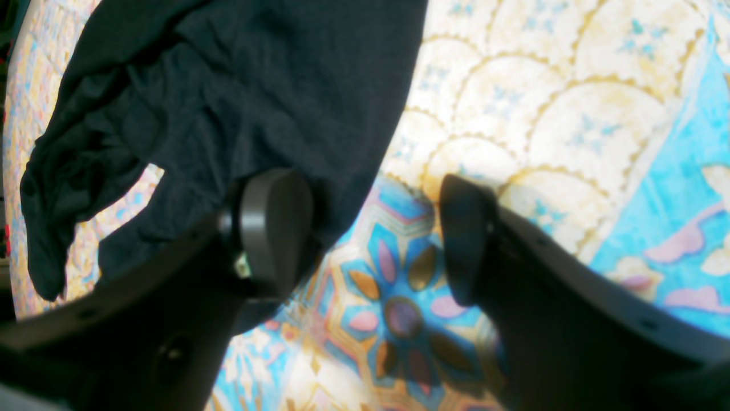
What's the range from the camera to point column 429, row 214? A rough figure will do. ~0.11 meters.
What's the range from the camera to point column 722, row 52? A rough figure will do. ~0.07 meters.
What's the range from the camera to point column 435, row 237? A rough figure will do. ~0.11 meters.
